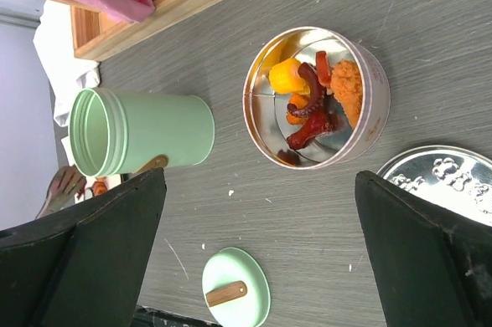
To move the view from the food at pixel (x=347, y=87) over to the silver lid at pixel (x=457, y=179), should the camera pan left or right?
Right
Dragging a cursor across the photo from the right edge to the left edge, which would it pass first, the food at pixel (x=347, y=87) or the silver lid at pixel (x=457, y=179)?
The silver lid
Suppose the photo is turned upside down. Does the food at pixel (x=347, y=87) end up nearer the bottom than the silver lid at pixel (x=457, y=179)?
Yes
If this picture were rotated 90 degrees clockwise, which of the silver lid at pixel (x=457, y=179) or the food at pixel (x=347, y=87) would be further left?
The silver lid
